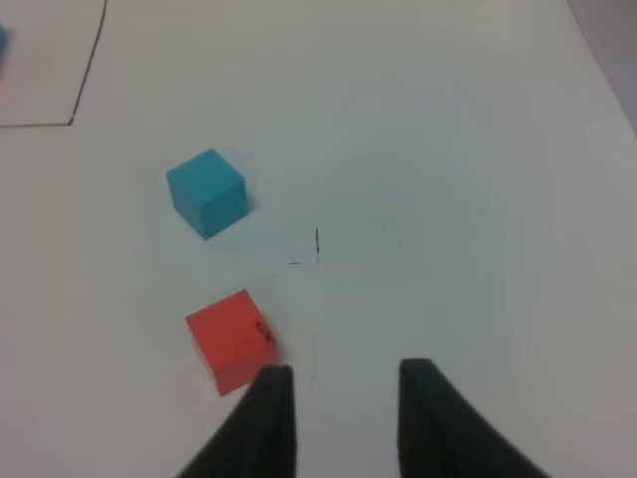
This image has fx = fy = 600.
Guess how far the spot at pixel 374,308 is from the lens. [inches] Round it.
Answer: 16 inches
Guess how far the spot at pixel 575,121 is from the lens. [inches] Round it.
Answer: 21 inches
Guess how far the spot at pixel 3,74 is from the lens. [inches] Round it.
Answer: 21 inches
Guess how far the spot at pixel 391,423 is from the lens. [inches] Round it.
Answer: 14 inches
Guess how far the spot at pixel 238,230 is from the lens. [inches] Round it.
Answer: 18 inches
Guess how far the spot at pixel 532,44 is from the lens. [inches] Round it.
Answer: 24 inches
